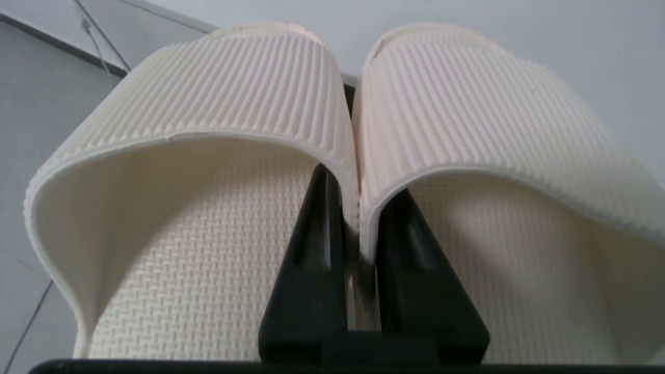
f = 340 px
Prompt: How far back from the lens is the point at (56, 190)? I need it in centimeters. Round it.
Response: around 16 cm

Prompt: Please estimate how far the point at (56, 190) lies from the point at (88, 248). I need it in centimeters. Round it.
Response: around 4 cm

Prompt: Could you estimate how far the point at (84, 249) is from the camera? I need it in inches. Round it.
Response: around 7 in

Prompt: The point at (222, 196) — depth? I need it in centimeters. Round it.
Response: around 21 cm

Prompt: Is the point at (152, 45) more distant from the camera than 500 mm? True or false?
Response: true

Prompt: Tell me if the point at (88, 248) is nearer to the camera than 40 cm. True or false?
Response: true

